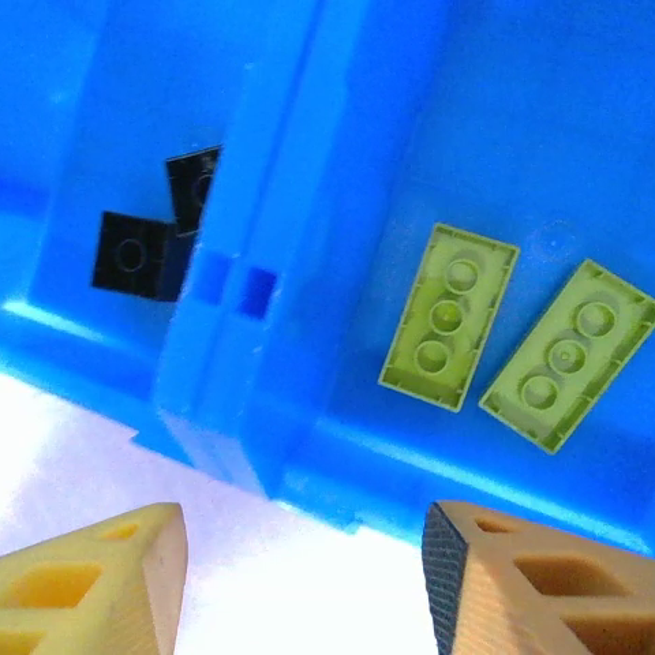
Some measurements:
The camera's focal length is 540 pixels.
width (the lime-green lego at (601, 317)):
0.03 m
the lime-green lego at (601, 317) actual length:
0.06 m
sensor-to-lime-green lego at (601, 317) distance:
0.19 m
